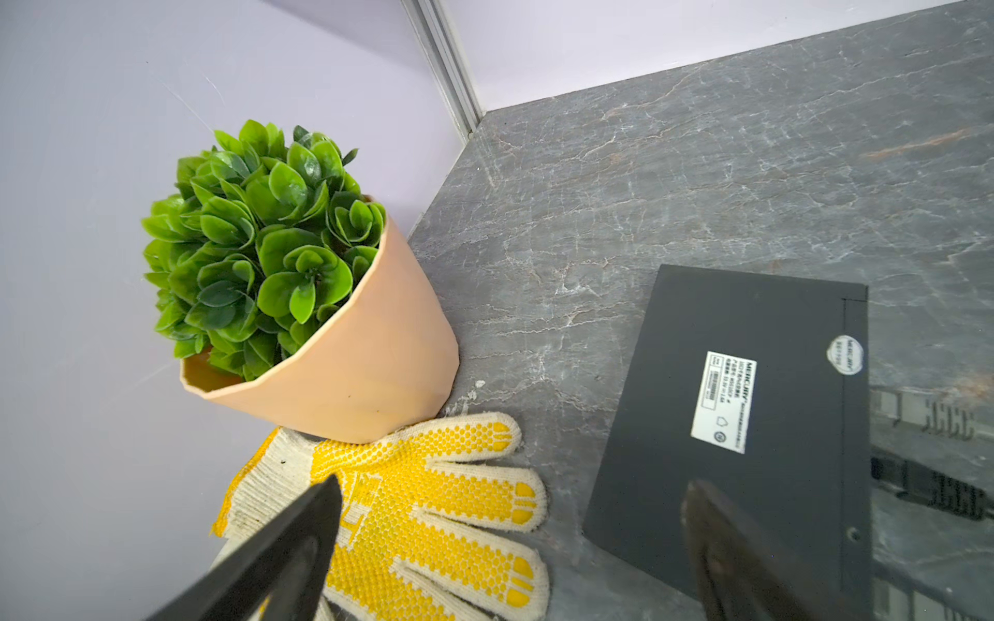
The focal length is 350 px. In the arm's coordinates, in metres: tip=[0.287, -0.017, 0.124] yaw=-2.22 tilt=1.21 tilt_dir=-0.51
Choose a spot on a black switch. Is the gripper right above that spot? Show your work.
Black switch: pixel (753, 349)
Spot straight below the gripper: (575, 566)
Gap right in the image ~ 0.109 m
Gap up in the image ~ 0.079 m
Image right, in the arm's axes = (cos(yaw), sin(yaw)) = (cos(-2.22), sin(-2.22)) = (-0.605, -0.797)
Image up, in the arm's axes = (-sin(yaw), cos(yaw)) = (0.797, -0.605)
Move = gap right * image right + gap up * image up = 0.109 * (-0.605, -0.797) + 0.079 * (0.797, -0.605) = (-0.003, -0.135) m
Goal = tip + move = (0.287, -0.017) + (-0.003, -0.135) = (0.284, -0.152) m
Length of the move = sqrt((-0.003)**2 + (-0.135)**2) = 0.135 m
Lined up (within 0.02 m)? 0.135 >= 0.02, so no
